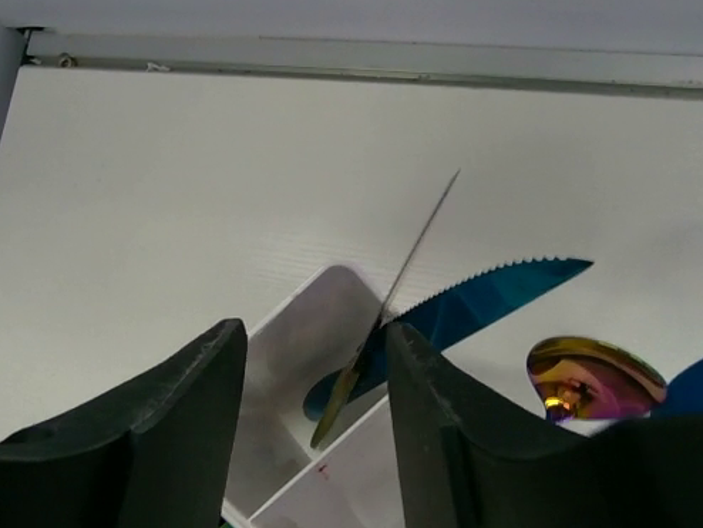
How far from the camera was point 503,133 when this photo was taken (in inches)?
13.03

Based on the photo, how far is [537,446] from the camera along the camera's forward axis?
0.224 ft

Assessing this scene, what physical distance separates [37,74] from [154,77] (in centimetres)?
9.5

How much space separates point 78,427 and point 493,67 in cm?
32.7

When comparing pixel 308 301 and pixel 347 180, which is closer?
pixel 308 301

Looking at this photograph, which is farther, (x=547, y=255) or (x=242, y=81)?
(x=242, y=81)

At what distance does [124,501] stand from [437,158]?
11.58 inches

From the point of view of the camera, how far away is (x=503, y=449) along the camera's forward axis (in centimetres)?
6.7

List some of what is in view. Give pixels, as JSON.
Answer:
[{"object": "blue serrated knife", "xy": [484, 295]}, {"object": "white box", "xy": [292, 347]}, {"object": "gold blade", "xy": [387, 305]}, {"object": "spoon", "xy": [591, 377]}]

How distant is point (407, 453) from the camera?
11.2cm

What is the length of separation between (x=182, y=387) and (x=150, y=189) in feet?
0.976

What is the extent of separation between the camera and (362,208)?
1.106ft

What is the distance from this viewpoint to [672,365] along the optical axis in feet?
0.957

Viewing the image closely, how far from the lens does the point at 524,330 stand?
0.308m

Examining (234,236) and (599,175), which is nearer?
(599,175)

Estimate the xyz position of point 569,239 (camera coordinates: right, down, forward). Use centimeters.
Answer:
(12.2, -1.4, 31.3)

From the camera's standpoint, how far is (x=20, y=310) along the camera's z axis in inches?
14.34

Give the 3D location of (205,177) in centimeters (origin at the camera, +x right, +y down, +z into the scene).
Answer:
(-9.5, -5.6, 35.9)
